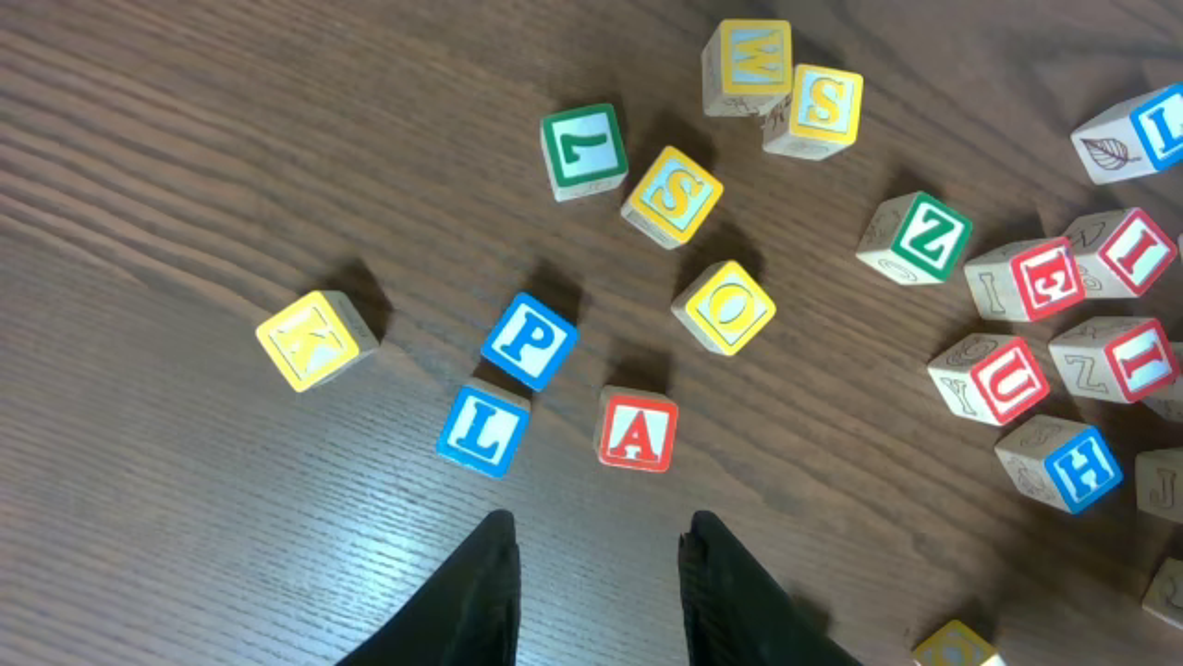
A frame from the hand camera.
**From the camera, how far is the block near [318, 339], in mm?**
234 millimetres

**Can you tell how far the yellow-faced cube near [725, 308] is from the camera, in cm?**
24.9 centimetres

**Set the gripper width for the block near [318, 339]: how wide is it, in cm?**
3.7 centimetres

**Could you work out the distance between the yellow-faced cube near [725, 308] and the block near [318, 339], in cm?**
16.3 centimetres

